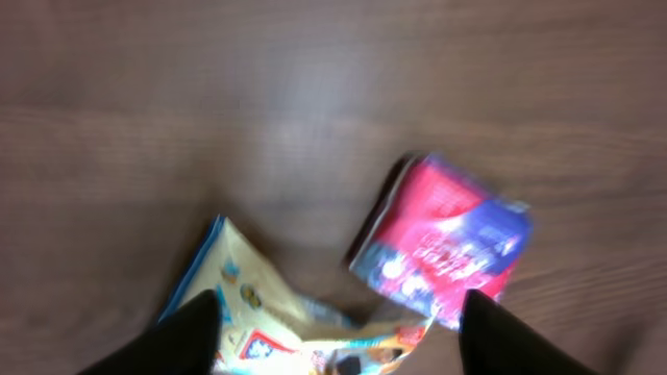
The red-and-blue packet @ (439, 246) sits twenty-one centimetres from the gripper's fingertips.
